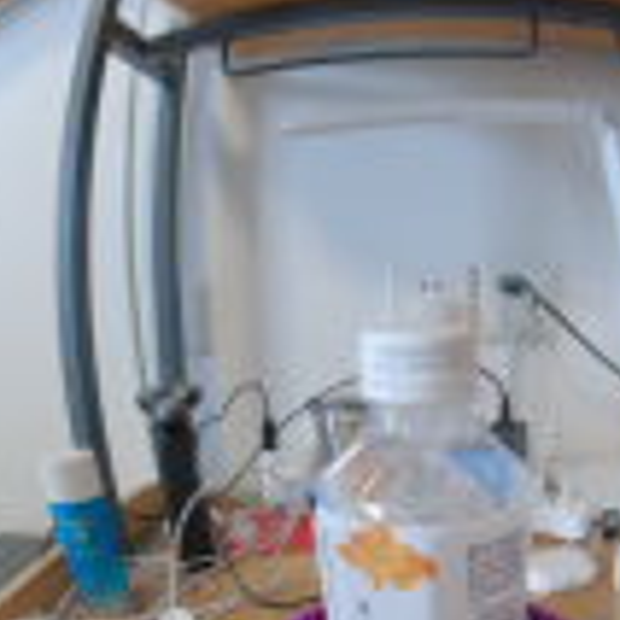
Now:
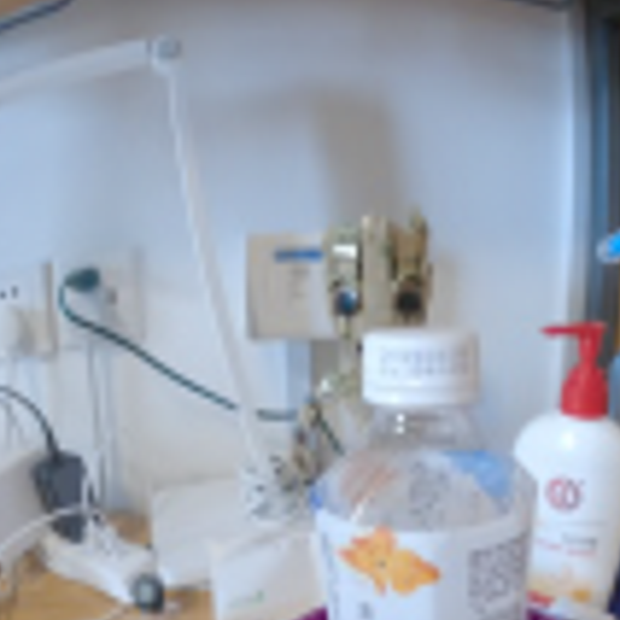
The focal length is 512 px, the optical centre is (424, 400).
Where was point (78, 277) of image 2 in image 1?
[508, 282]
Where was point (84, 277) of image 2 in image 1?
[513, 283]
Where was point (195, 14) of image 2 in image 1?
[580, 85]
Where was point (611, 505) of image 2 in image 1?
out of view
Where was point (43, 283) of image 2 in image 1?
[470, 283]
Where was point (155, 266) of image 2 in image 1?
[571, 282]
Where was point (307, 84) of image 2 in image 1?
out of view
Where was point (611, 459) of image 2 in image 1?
out of view
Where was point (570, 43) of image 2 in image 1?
out of view
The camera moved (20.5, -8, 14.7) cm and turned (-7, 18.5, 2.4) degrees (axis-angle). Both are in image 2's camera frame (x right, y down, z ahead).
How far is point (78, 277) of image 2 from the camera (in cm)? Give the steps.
Same point in image 1: (508, 282)
Lens distortion: too large to triangulate
Depth ≈ 33.8 cm
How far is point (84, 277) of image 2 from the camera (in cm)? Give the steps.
Same point in image 1: (513, 283)
Lens distortion: too large to triangulate
Depth ≈ 34.0 cm
